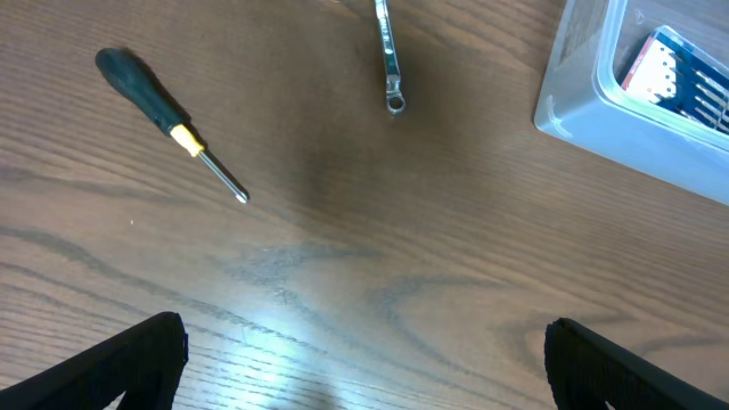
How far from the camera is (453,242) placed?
29.6 centimetres

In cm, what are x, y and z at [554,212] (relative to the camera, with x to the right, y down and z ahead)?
(15.7, 0.6, 30.8)

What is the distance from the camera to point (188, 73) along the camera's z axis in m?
0.284

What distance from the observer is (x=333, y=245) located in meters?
0.285

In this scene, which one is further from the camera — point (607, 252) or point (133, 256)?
point (607, 252)

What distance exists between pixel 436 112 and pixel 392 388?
221 millimetres

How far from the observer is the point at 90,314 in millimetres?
261

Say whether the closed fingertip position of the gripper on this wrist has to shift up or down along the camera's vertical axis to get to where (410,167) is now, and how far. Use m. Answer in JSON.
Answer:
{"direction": "up", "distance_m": 0.063}

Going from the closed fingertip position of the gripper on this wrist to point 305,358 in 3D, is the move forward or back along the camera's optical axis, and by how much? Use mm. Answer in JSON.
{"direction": "forward", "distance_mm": 180}

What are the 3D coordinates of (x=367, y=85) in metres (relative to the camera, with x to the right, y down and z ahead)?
(0.001, -0.096, 0.300)

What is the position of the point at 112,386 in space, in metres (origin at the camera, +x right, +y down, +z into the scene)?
(-0.048, 0.034, 0.069)

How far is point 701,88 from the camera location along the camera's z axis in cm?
31.9

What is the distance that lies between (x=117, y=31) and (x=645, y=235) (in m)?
0.461

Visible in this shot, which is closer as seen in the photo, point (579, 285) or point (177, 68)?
point (177, 68)

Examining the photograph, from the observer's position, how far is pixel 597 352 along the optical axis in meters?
0.075

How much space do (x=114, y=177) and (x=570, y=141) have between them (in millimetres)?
363

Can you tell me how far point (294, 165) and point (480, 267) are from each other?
16.8cm

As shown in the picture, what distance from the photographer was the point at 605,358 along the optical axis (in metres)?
0.073

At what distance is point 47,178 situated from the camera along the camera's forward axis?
0.266 metres

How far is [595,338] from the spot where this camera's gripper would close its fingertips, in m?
0.053

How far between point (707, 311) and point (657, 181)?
119 millimetres

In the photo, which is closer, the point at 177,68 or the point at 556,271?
the point at 177,68

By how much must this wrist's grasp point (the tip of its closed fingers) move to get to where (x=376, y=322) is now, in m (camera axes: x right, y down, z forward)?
(0.008, 0.057, 0.188)

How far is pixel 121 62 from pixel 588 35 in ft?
1.099

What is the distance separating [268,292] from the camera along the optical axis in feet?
0.907
